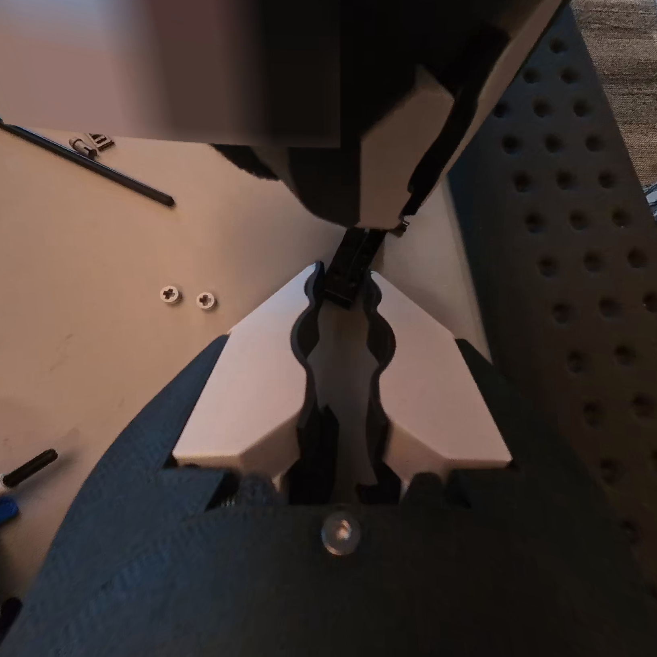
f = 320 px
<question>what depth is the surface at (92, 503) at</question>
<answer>Roughly 0.061m</answer>
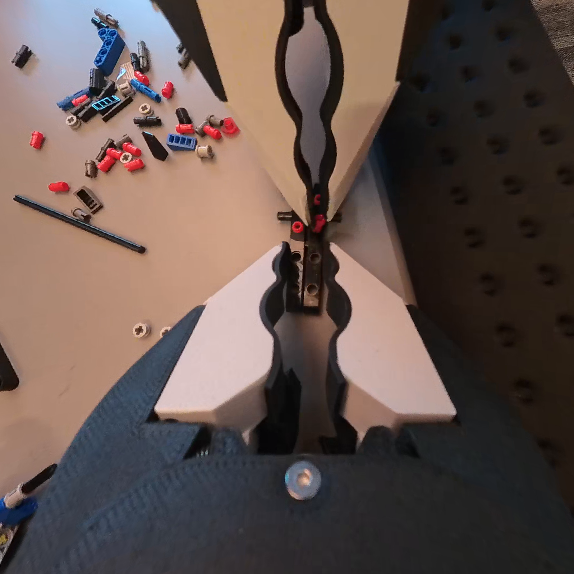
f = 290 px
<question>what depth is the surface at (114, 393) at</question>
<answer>Roughly 0.071m</answer>
